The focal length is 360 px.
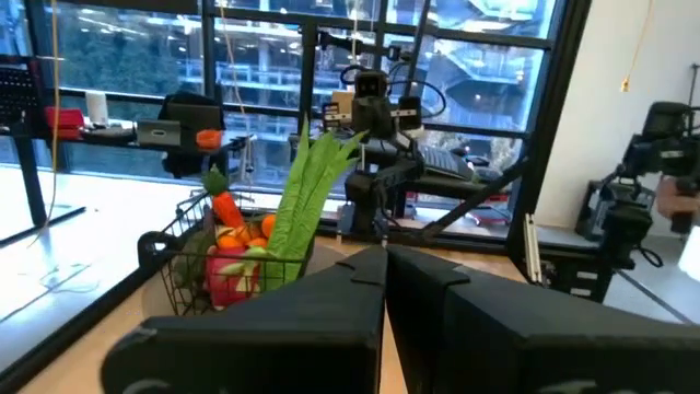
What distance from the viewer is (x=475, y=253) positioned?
33.24 inches

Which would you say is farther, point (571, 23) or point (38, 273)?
point (38, 273)

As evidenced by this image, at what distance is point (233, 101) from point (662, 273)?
11.306 feet

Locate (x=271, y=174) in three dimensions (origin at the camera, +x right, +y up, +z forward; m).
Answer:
(-0.715, 0.231, 3.130)

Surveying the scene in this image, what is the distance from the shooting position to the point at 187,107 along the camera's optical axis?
237.0 centimetres

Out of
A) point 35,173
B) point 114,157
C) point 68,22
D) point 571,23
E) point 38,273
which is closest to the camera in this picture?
point 571,23

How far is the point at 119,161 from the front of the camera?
3.381 m

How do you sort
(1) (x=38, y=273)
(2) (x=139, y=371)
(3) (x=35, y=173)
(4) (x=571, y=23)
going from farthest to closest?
(3) (x=35, y=173)
(1) (x=38, y=273)
(4) (x=571, y=23)
(2) (x=139, y=371)

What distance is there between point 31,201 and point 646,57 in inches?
173.89

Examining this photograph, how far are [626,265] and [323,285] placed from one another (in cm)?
97.5

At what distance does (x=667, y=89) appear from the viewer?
229.1cm

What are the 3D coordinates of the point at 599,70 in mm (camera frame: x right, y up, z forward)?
(1617, 851, 2292)

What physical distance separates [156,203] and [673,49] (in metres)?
3.865

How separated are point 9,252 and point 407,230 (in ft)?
8.061

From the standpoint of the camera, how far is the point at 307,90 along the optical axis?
1217 millimetres

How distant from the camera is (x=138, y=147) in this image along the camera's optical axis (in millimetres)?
2038

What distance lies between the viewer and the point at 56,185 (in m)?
3.009

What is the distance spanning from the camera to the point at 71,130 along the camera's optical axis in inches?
85.97

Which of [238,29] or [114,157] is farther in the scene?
[114,157]

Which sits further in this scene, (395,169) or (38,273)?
(38,273)

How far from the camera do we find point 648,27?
221.4cm

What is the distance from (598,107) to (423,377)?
2880 mm

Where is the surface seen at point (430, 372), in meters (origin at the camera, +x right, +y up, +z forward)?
(0.016, -0.036, 0.074)
